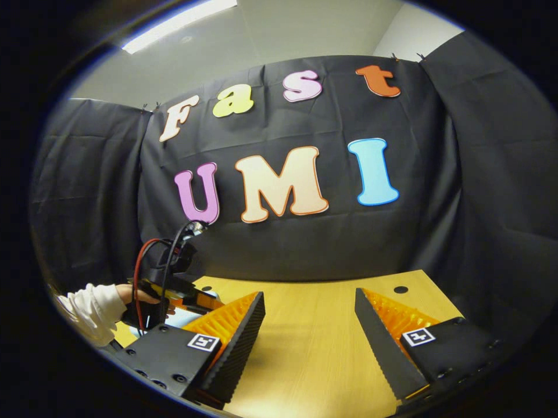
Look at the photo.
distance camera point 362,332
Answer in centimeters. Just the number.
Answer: 37.4
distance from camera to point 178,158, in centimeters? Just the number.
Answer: 92.1
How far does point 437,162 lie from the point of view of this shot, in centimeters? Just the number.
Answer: 59.2
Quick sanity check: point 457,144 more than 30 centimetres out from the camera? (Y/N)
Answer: Y.
